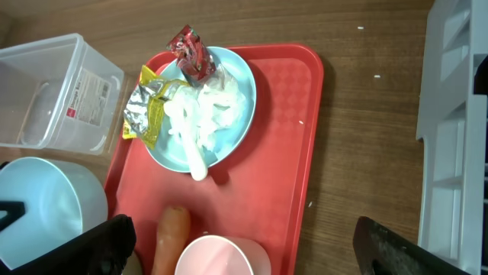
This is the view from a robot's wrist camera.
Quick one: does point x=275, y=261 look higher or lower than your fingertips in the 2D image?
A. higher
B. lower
B
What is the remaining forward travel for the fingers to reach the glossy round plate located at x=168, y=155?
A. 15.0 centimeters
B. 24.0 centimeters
B
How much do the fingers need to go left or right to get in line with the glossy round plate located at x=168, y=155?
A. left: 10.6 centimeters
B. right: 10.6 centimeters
A
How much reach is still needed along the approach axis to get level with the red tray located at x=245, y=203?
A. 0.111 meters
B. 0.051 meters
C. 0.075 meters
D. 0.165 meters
D
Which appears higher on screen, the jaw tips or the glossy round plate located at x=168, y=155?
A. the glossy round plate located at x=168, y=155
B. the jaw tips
A
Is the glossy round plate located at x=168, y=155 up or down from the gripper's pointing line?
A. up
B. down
B
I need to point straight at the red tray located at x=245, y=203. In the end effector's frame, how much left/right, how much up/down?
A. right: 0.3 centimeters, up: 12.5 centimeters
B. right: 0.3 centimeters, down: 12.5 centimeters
B
